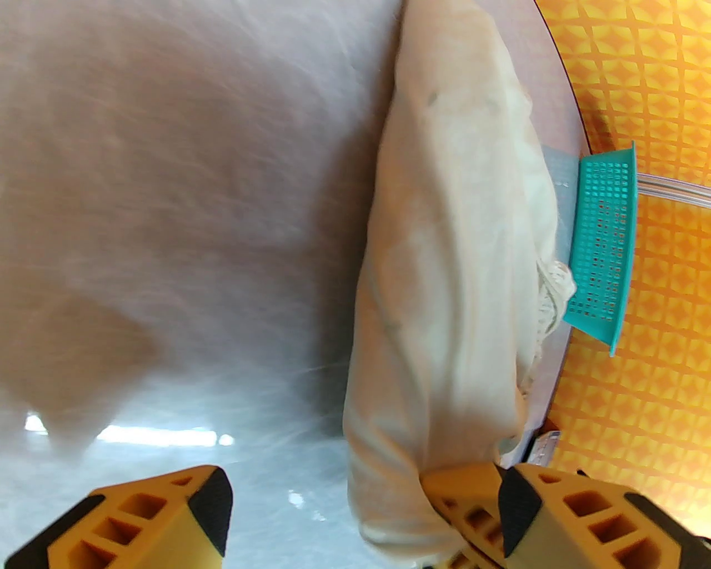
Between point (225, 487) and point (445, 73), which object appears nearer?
point (225, 487)

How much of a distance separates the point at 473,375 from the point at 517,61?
0.306 m

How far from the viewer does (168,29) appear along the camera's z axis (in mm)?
84

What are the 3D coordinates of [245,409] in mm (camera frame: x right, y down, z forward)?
(-44, 45, 141)

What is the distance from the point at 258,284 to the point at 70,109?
0.095 m

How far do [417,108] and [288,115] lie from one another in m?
0.051

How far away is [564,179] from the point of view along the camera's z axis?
1.406 feet

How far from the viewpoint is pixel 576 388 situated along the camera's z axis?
2.203 feet

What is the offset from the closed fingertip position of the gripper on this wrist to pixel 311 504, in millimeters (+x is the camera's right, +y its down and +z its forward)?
(-19, 70, 92)

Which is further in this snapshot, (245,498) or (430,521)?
(245,498)

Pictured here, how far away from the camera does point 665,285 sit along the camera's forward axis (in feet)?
1.843

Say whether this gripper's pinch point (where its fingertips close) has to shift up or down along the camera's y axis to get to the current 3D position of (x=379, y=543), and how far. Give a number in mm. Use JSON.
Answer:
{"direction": "down", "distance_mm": 54}

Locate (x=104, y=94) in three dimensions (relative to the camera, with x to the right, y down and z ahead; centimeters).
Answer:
(-7.5, -6.1, 7.7)

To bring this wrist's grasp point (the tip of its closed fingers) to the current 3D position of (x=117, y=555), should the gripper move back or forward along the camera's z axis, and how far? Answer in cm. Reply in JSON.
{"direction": "back", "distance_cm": 4.8}

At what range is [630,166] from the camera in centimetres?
41.9

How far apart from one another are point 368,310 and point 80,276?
4.06 inches

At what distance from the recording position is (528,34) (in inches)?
11.49

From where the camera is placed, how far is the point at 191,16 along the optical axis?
0.287ft

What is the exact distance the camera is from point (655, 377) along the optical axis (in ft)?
1.812

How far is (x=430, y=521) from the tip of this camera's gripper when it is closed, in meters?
0.062

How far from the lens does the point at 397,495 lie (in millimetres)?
126

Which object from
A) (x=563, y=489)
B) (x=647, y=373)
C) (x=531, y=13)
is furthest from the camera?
(x=647, y=373)

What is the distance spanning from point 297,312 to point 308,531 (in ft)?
0.452

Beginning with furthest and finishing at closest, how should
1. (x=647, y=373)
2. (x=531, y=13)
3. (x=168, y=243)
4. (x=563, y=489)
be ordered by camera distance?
(x=647, y=373) > (x=531, y=13) > (x=168, y=243) > (x=563, y=489)

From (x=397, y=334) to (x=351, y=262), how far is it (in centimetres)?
4.8

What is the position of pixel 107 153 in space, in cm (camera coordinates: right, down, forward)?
(-7.4, -4.3, 8.4)
